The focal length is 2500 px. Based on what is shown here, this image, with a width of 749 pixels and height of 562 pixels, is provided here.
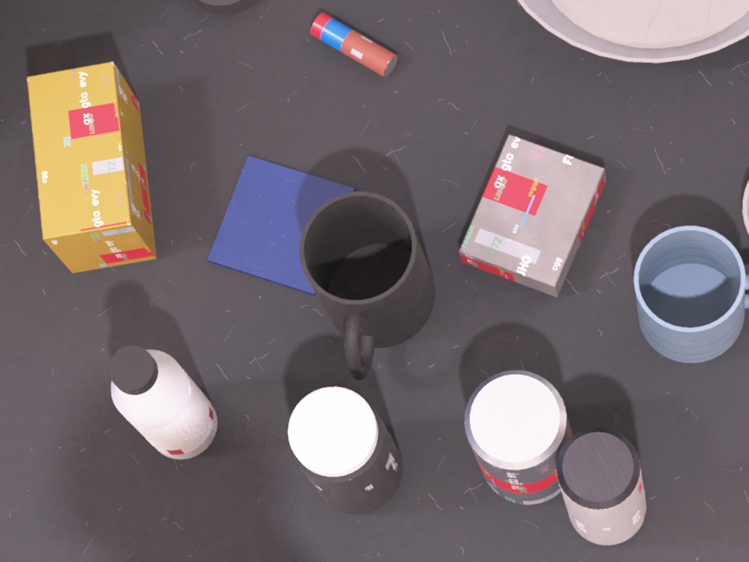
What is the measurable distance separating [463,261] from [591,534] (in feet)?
0.734

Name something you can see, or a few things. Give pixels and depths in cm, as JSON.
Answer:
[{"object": "battery", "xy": [353, 44], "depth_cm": 181.3}, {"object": "jar", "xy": [345, 449], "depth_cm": 161.2}]

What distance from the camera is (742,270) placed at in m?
1.662

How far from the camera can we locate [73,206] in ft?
5.695

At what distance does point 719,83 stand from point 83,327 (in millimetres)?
488

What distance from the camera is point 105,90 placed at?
69.19 inches

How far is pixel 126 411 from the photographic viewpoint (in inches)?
65.05

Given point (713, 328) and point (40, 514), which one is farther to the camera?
point (40, 514)

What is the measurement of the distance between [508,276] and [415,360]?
88mm

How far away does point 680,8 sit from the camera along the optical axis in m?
1.803

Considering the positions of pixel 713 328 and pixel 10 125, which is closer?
pixel 713 328

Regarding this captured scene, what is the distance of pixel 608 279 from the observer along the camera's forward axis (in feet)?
5.764

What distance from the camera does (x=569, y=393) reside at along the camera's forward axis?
5.701 feet

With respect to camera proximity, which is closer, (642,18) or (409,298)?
(409,298)

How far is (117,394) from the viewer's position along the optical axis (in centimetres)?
164.7

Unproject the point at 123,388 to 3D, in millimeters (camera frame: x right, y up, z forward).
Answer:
(-162, -69, 1613)

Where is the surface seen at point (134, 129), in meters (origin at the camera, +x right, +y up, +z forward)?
(-0.173, 0.109, 1.804)

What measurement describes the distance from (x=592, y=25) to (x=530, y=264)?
0.632 ft
